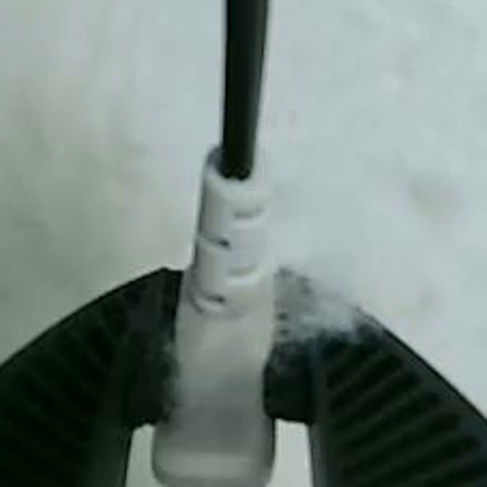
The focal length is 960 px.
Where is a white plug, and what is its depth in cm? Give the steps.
Location: (213, 440)
Edge pixels: (174, 325), (273, 325)
Span in pixels = 273 - 174 = 99 px
Real span: about 1.3 cm
Distance from the camera = focal length * real span / span in pixels = 960 * 1.3 / 99 = 12.6 cm
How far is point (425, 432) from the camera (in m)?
0.104
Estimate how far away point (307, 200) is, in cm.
17.2
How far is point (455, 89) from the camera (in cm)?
17.3
